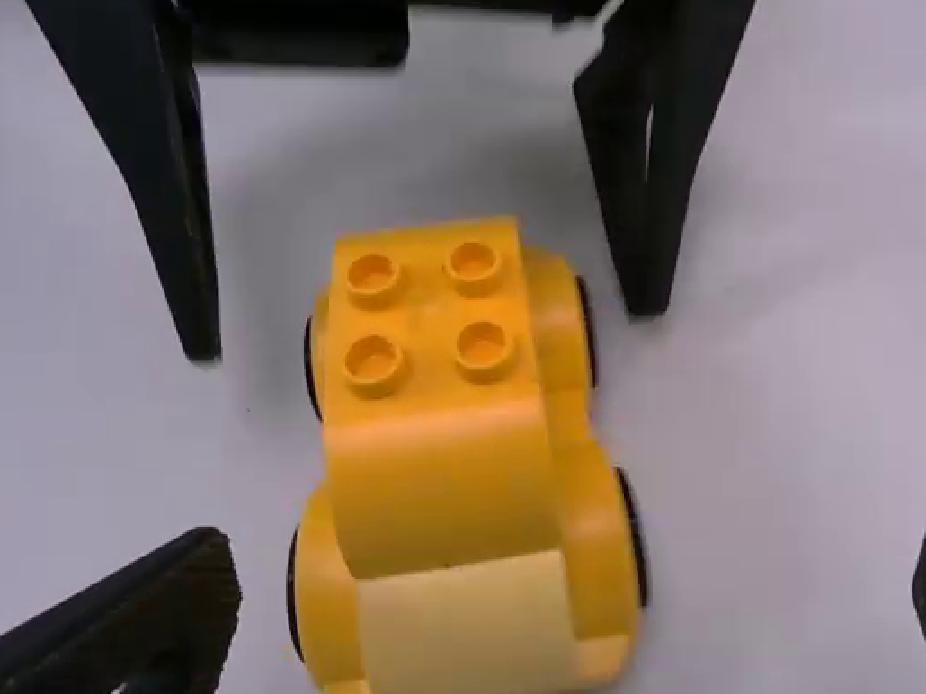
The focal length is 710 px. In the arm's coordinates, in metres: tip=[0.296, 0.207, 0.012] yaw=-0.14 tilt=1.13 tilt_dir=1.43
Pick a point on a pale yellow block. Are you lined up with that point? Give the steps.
Pale yellow block: pixel (477, 633)
Where the gripper would land if lowered vertically: (573, 609)
Offset right in the image ≈ -0.016 m
Offset up in the image ≈ -0.004 m
Image right, in the arm's axes = (cos(yaw), sin(yaw)) = (cos(-0.14), sin(-0.14)) = (0.990, -0.140)
Image up, in the arm's axes = (-sin(yaw), cos(yaw)) = (0.140, 0.990)
Move = offset right × image right + offset up × image up = -0.016 × (0.990, -0.140) + (-0.004) × (0.140, 0.990) = (-0.016, -0.002) m
New position = tip + move = (0.296, 0.207) + (-0.016, -0.002) = (0.280, 0.205) m
Length of the move = √((-0.016)² + (-0.002)²) = 0.016 m
Lined up (within 0.02 m)? 0.016 < 0.02, so yes
